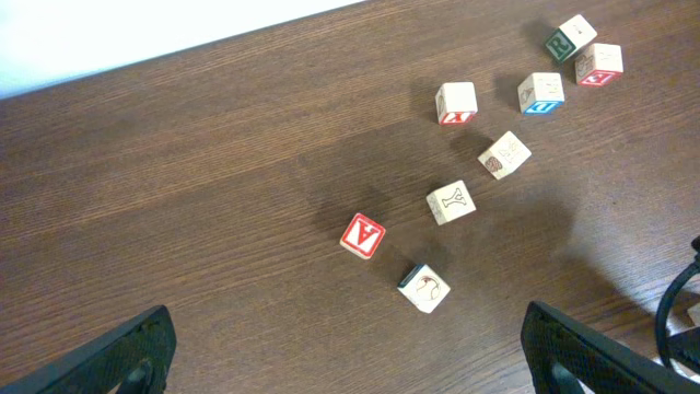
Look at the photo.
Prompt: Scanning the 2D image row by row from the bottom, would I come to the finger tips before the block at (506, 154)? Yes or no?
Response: Yes.

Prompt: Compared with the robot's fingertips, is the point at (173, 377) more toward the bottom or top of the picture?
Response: The point at (173, 377) is closer to the bottom edge than the robot's fingertips.

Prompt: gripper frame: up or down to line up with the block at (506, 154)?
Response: Move the gripper down.

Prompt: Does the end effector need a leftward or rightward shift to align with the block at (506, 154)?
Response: That's right.

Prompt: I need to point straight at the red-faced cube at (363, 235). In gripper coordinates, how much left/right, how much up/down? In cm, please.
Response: It's 1.1 cm right and 9.4 cm down.

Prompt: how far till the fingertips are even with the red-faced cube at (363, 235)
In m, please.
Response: About 0.193 m along the axis.

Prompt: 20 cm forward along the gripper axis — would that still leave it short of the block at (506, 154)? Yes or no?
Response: Yes.

